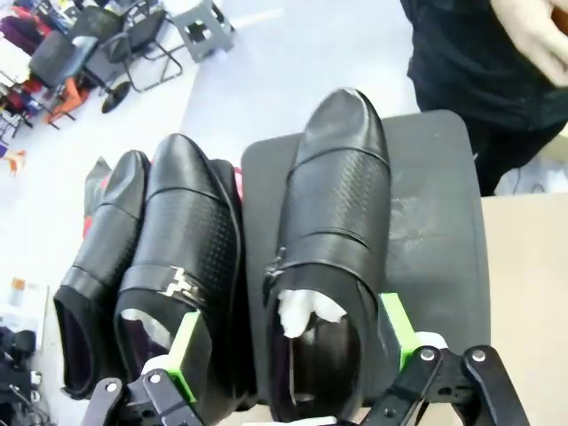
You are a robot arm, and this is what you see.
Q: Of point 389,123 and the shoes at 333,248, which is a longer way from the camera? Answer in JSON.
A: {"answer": "point 389,123"}
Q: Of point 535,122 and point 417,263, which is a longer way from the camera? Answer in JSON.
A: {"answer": "point 535,122"}
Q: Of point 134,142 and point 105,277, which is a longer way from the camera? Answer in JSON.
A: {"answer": "point 134,142"}
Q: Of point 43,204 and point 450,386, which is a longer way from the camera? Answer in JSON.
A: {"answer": "point 43,204"}
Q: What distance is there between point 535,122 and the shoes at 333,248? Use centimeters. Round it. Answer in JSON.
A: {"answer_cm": 46}
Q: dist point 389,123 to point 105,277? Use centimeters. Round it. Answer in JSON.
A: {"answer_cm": 30}
